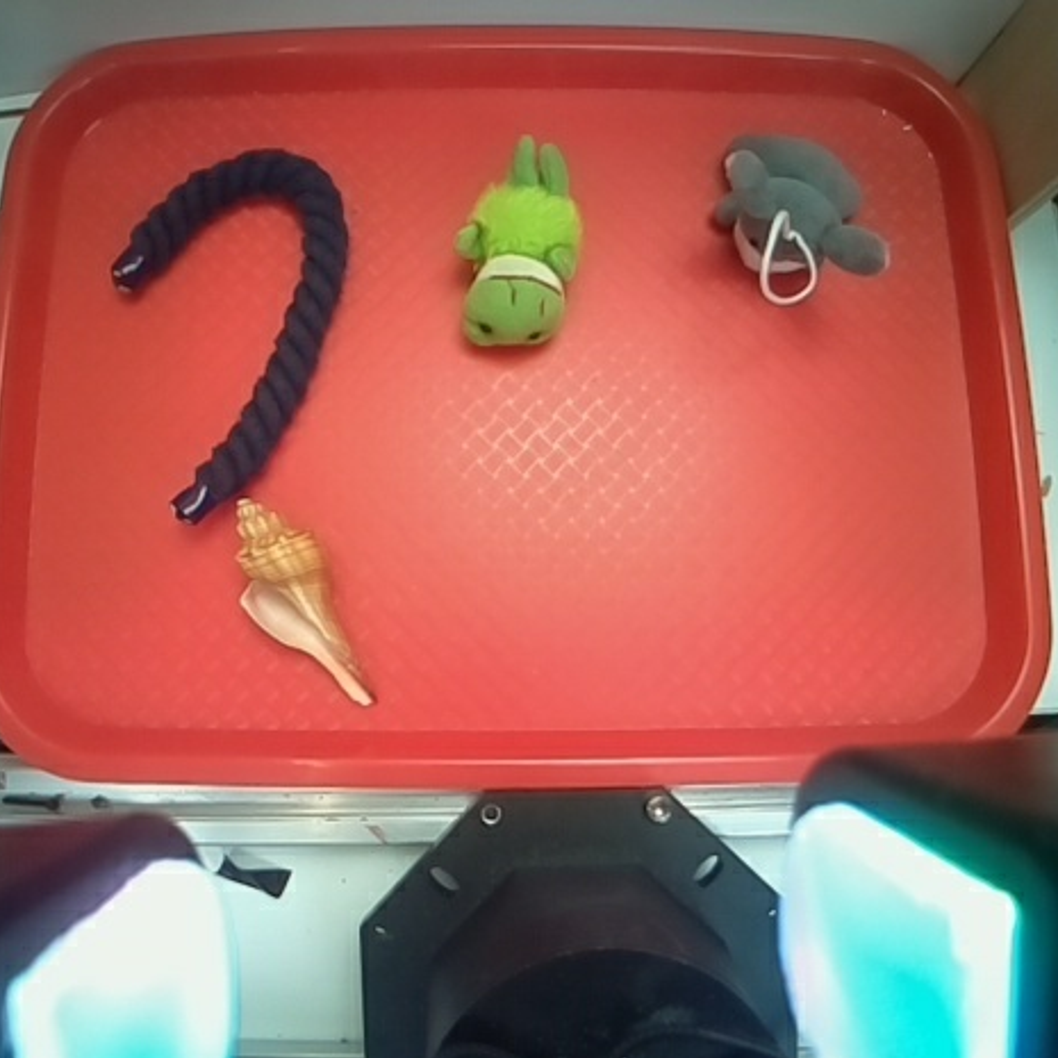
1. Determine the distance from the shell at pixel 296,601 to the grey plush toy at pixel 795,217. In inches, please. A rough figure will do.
9 inches
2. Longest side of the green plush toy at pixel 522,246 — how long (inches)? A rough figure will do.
3 inches
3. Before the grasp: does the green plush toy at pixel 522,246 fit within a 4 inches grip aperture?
Yes
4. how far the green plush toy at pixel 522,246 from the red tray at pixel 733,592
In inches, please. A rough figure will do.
6 inches
